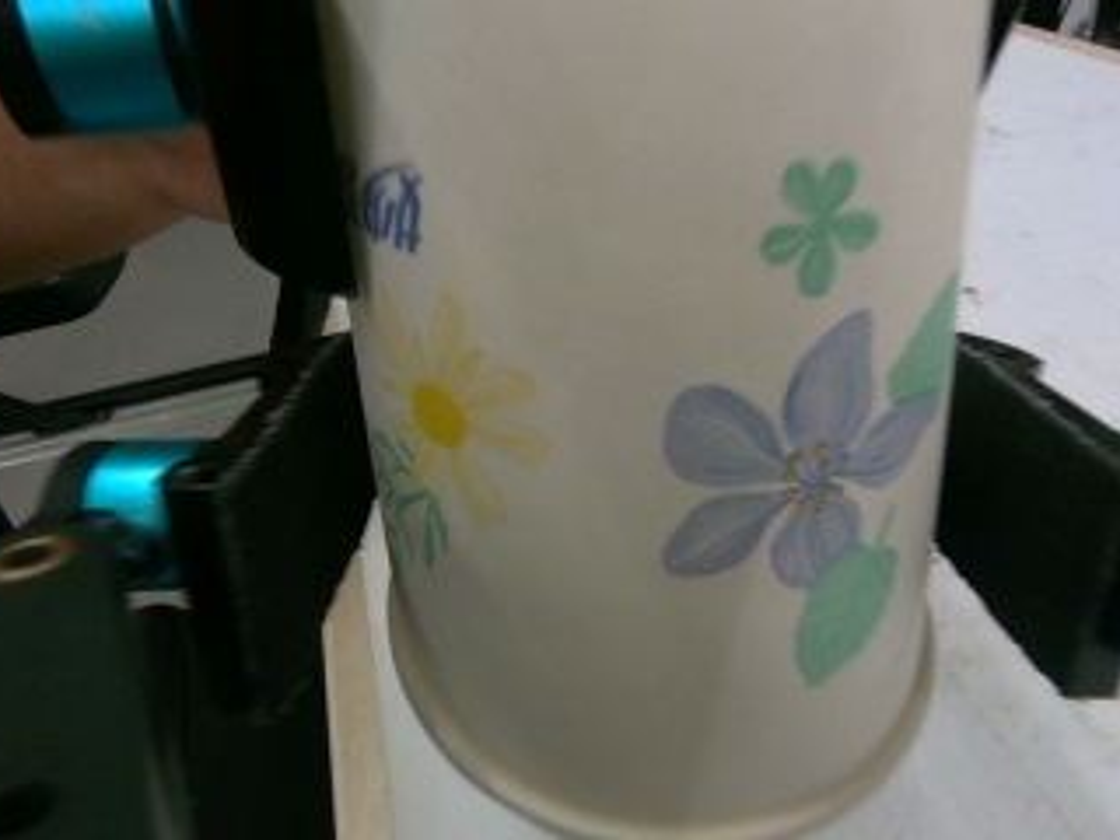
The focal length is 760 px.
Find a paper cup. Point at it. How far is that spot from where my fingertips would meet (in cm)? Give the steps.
Where the fingertips would meet: at (636, 463), depth ≈ 11.2 cm
Paper cup: at (656, 180), depth ≈ 6.0 cm
Forward = object depth - fingertip depth = 6.0 - 11.2 = -5.2 cm
Right of the fingertips ≈ -0.3 cm
Down from the fingertips ≈ -2.5 cm
Distance = √(forward² + right² + down²) = √((-5.2)² + (-0.3)² + (-2.5)²) = 5.8 cm
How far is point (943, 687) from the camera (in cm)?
18.8
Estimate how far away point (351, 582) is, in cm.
23.8
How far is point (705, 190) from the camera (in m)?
0.060
